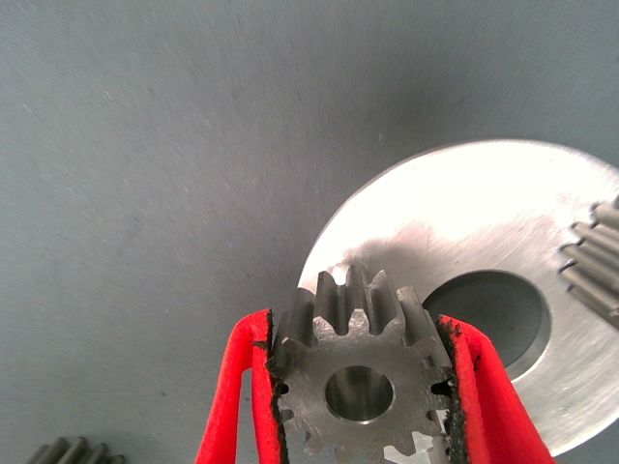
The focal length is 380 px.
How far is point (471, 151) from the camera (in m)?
0.122
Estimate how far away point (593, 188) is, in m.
0.122
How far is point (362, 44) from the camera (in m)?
0.119
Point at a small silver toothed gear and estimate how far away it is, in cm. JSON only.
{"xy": [362, 357], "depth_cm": 7.7}
